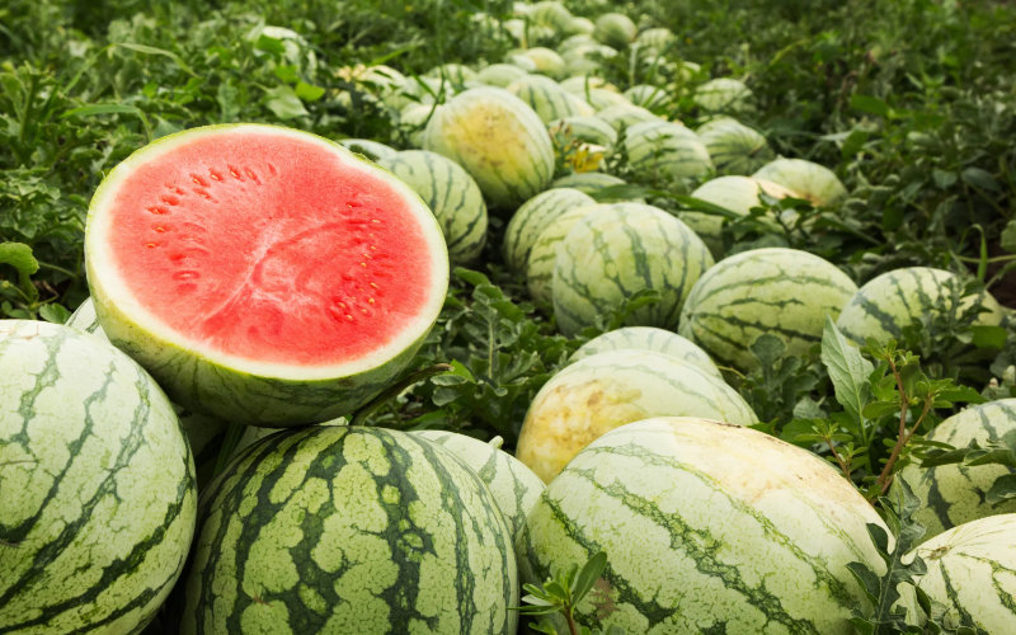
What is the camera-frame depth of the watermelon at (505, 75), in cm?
586.3
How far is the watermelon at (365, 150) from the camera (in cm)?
372.5
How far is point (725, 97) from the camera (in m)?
6.098
